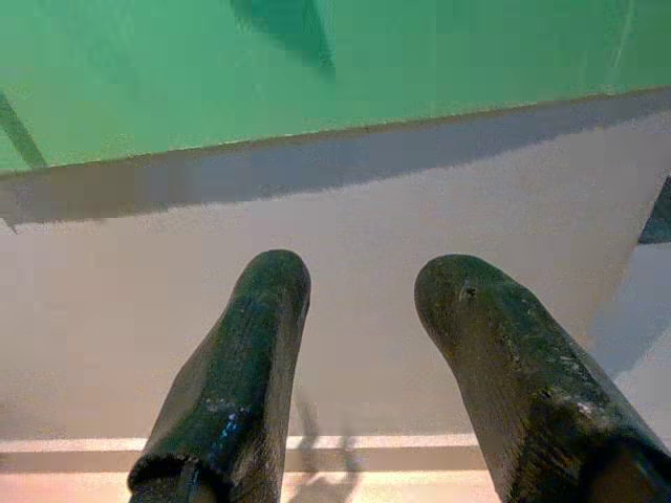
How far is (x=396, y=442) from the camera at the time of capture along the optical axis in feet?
2.233

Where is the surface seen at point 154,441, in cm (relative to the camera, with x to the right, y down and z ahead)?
(-2.4, 2.6, 5.6)

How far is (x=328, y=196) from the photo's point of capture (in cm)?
35.7

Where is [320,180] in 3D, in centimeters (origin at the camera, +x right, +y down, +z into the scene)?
(-1.3, -5.4, 34.7)

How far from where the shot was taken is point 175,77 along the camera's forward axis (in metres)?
0.283

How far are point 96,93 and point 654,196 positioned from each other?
439 millimetres

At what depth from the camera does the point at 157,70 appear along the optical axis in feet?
0.920

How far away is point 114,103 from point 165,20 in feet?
0.239

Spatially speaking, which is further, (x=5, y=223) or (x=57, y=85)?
(x=5, y=223)

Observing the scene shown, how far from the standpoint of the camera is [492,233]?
37.8 cm

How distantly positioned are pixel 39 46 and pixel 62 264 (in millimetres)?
229

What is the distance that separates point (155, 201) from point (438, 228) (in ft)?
0.821

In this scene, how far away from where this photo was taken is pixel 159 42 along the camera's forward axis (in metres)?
0.269

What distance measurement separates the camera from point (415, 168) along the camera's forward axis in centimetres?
33.6

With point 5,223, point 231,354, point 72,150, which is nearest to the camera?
point 231,354

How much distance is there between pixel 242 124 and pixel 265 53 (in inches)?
2.10

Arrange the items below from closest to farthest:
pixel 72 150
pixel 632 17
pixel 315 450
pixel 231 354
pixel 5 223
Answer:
pixel 231 354
pixel 632 17
pixel 72 150
pixel 5 223
pixel 315 450

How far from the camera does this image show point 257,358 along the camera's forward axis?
62mm

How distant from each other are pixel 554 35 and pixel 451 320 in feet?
0.831

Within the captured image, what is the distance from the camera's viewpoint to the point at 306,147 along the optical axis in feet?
1.070

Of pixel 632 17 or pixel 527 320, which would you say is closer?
pixel 527 320

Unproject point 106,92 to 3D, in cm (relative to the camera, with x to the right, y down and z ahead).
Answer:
(-15.9, -10.7, 29.1)

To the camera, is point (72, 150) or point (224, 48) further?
point (72, 150)
